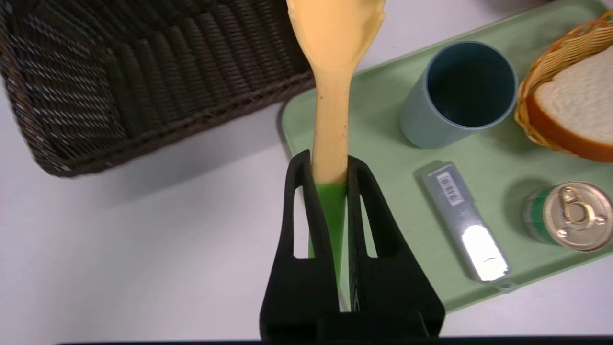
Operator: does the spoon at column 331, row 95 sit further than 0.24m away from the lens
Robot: No
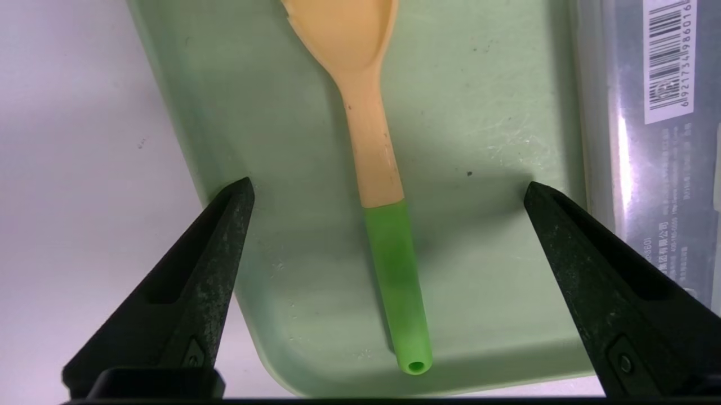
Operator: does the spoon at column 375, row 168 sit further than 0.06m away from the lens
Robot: Yes
